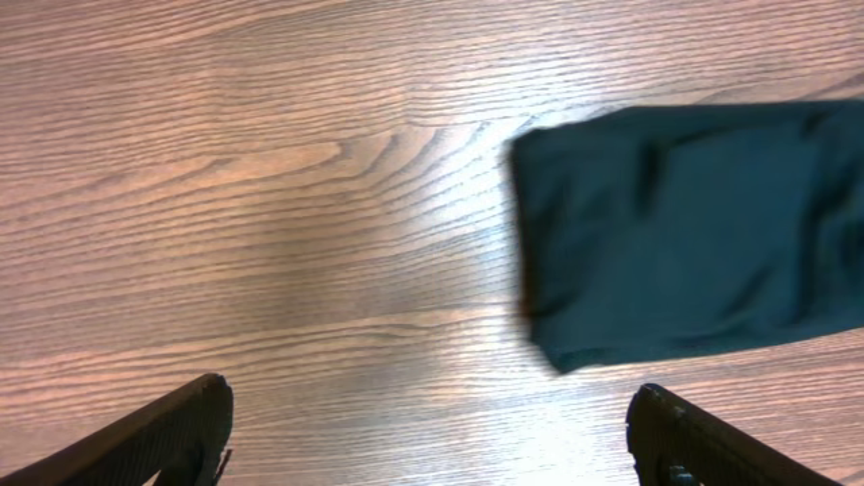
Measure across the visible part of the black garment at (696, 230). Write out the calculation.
Physical span ≈ 17.3 cm
Opposite edges: (685, 107), (708, 353)
Span in the image = sqrt((708 - 685)^2 + (353 - 107)^2) = 247 px
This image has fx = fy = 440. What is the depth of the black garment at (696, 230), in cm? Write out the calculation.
Depth = focal length * physical span / span in the image = 440 * 17.3 / 247 = 30.8 cm
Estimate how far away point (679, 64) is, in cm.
29.5
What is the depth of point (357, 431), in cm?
31.2
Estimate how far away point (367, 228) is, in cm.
30.0
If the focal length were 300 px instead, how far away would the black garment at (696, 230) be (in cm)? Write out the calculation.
Depth = focal length * physical span / span in the image = 300 * 17.3 / 247 = 21.0 cm
